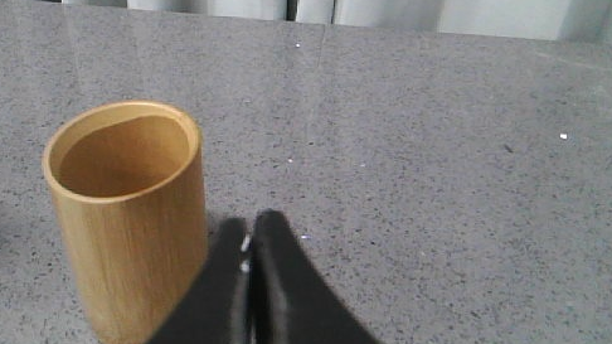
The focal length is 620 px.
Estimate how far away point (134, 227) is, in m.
0.299
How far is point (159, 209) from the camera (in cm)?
30.0
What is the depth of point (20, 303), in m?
0.396
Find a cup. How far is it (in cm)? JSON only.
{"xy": [122, 166], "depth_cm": 37.3}
